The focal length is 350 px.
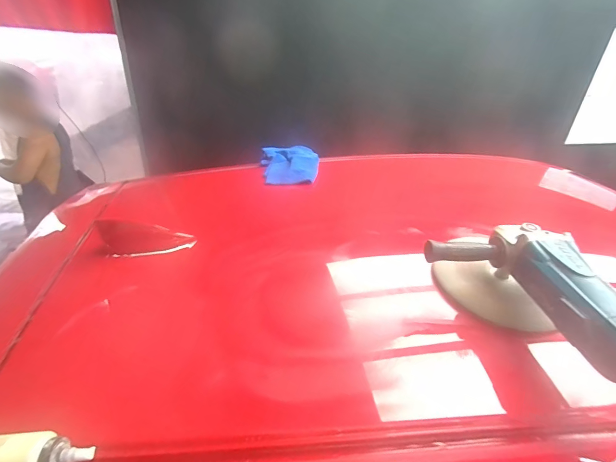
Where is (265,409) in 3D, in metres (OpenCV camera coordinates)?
(-0.058, 0.244, 0.478)

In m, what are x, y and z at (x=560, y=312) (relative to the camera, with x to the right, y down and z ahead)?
(0.338, 0.109, 0.468)

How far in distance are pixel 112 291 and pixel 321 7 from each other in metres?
2.092

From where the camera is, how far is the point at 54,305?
601mm

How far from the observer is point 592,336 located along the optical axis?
428 mm

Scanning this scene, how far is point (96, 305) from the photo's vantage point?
596mm

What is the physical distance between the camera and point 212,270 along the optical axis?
2.207ft

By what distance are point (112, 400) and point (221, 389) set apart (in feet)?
0.470

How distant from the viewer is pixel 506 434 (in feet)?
1.535

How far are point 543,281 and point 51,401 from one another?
2.268 feet

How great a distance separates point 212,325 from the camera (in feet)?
1.881

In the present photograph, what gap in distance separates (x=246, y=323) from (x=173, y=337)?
0.379 ft

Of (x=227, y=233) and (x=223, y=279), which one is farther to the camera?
(x=227, y=233)

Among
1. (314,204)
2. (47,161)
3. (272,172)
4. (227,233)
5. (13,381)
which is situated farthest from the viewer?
(47,161)

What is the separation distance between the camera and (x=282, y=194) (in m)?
0.957

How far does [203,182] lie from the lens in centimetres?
100.4

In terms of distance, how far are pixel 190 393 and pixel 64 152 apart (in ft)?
7.198

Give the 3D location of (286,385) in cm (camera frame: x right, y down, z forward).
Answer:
(-3.1, 22.2, 50.2)

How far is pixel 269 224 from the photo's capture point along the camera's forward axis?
0.797 meters

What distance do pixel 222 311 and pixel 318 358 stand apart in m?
0.180

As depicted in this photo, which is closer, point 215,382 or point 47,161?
point 215,382

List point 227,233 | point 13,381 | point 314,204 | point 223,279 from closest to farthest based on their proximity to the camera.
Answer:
point 13,381 → point 223,279 → point 227,233 → point 314,204
